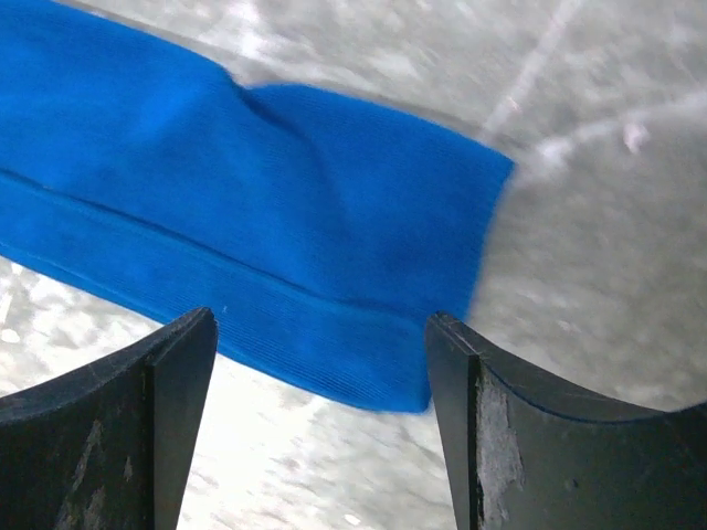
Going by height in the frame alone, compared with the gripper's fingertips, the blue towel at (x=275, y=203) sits higher.
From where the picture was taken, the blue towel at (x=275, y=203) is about 8.5 inches away.
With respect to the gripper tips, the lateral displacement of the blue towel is 0.9 inches to the left.
